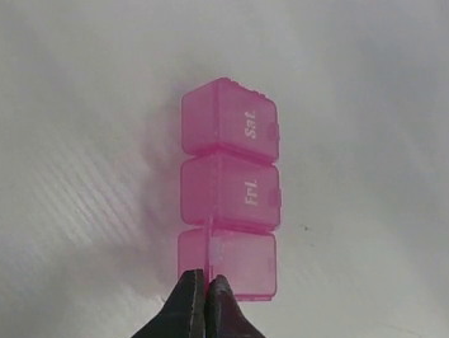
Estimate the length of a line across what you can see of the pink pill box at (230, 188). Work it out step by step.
Physical span ≈ 4.0 cm
Edge pixels: (180, 187), (279, 190)
Span in the image = √((279 − 180)² + (190 − 187)²) = 99 px
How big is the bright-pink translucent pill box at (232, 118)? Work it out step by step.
Physical span ≈ 3.8 cm
Edge pixels: (182, 113), (276, 123)
Span in the image = √((276 − 182)² + (123 − 113)²) = 95 px
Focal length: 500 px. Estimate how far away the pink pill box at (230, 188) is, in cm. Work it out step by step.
Depth = focal length × physical span / span in the image = 500 × 4.0 / 99 = 20.2 cm
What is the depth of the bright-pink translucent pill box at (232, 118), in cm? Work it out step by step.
Depth = focal length × physical span / span in the image = 500 × 3.8 / 95 = 20.0 cm
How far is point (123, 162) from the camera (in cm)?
20.0
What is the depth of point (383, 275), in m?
0.28
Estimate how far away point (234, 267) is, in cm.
18.8
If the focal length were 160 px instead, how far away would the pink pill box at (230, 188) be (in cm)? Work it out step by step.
Depth = focal length × physical span / span in the image = 160 × 4.0 / 99 = 6.5 cm
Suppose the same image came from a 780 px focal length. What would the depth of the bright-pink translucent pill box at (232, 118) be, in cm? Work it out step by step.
Depth = focal length × physical span / span in the image = 780 × 3.8 / 95 = 31.2 cm
